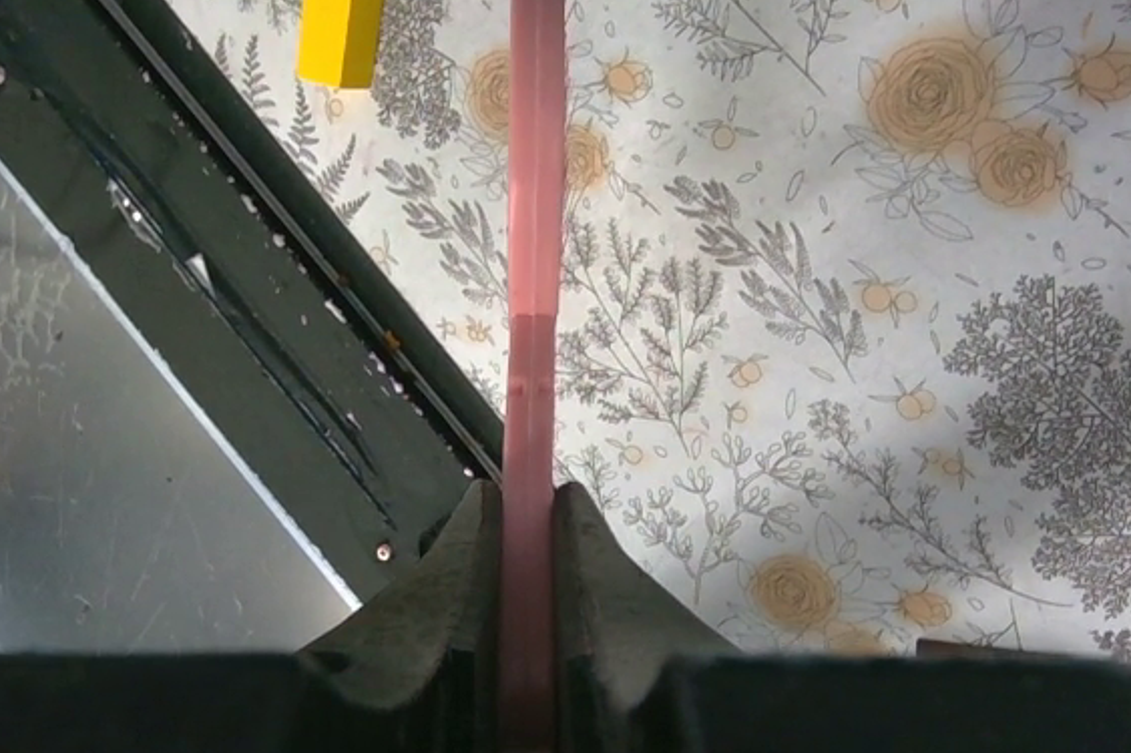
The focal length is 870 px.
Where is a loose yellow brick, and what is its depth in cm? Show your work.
Position in the image: (342, 23)
Opposite edges: (300, 20), (377, 30)
Size in pixels = sqrt((377 - 300)**2 + (30 - 20)**2) = 78 px
Physical size ~ 3.4 cm
Distance from the camera = focal length * physical size / size in pixels = 870 * 3.4 / 78 = 37.9 cm
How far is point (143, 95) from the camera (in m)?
0.46
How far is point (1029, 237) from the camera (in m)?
0.32
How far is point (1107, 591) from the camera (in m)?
0.35
